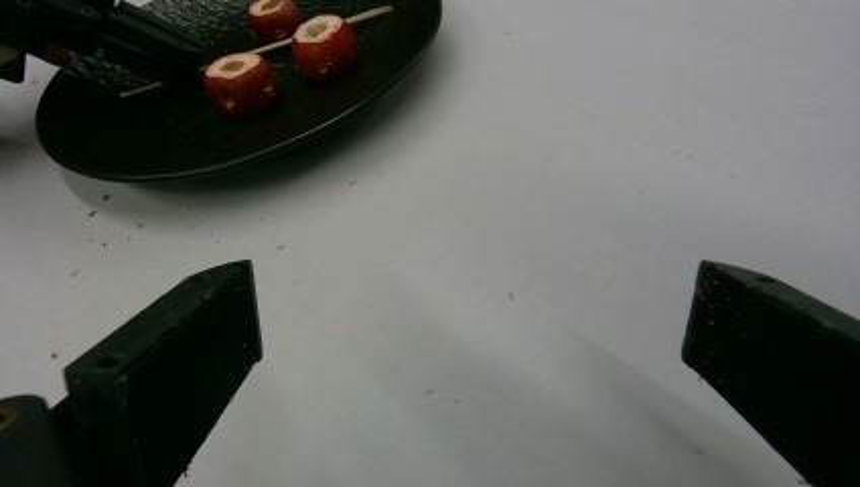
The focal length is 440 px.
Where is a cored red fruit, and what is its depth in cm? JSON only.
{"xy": [323, 37], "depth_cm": 19.8}
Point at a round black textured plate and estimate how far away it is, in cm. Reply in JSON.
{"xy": [153, 136], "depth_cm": 20.1}
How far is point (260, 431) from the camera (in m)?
0.122
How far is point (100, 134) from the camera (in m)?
0.201
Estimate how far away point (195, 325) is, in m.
0.068
